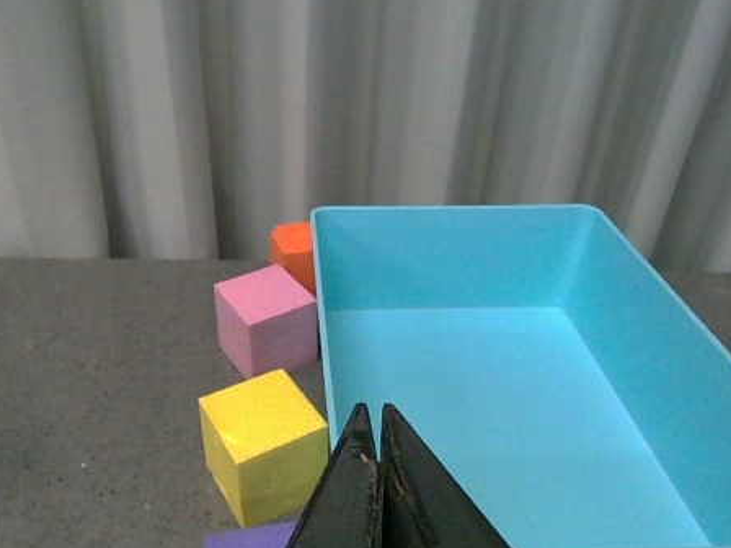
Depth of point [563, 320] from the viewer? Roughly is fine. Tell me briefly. Maybe 60 cm.
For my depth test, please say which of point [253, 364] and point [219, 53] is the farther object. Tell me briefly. point [219, 53]
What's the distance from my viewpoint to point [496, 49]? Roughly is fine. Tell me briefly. Roughly 62 cm from the viewpoint.
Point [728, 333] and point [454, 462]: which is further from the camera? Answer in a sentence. Point [728, 333] is the more distant one.
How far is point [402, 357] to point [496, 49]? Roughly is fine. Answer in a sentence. They're about 30 cm apart.
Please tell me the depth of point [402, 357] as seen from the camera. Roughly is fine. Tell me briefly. Somewhere near 54 cm.
